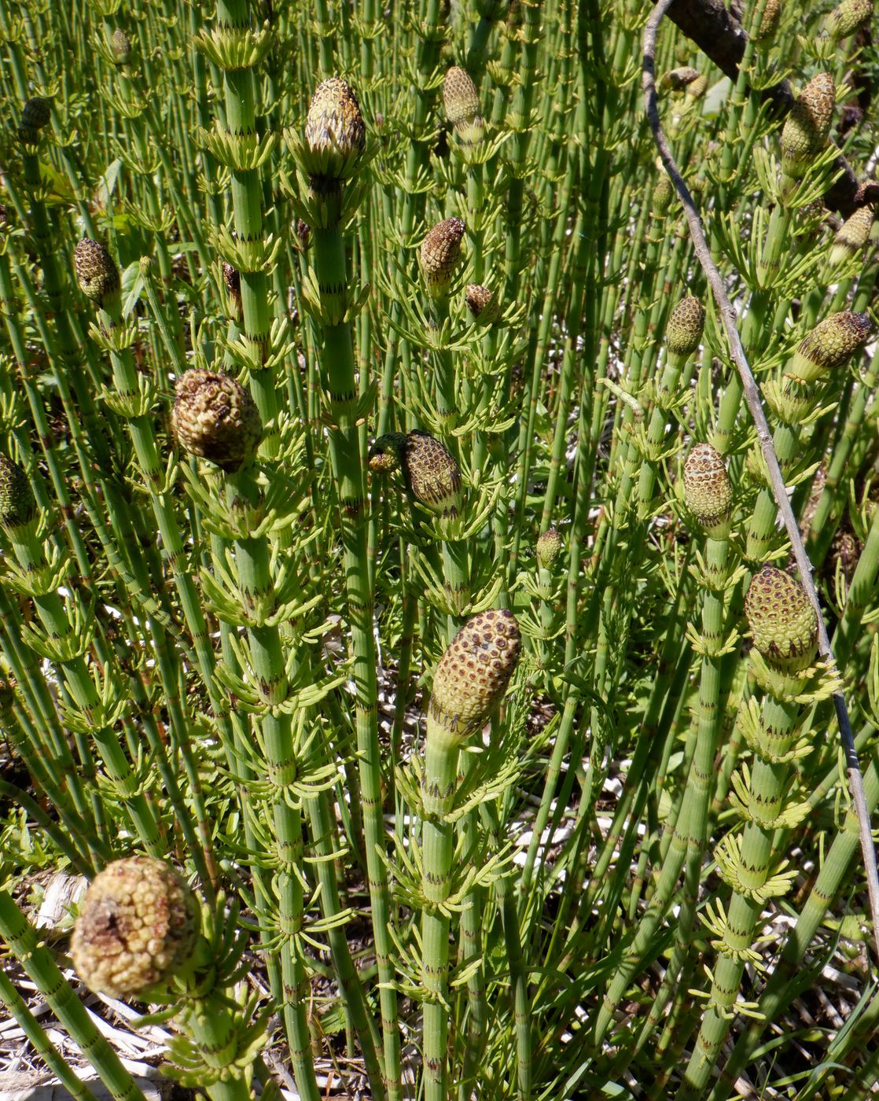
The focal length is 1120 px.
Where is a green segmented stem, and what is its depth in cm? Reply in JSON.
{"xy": [697, 781], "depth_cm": 27.4}
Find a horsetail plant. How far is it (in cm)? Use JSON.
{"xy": [759, 800], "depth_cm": 24.0}
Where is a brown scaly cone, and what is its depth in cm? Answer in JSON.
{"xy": [134, 927], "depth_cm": 15.8}
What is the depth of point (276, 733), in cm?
22.1
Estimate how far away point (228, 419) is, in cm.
18.0
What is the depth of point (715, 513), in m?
0.250
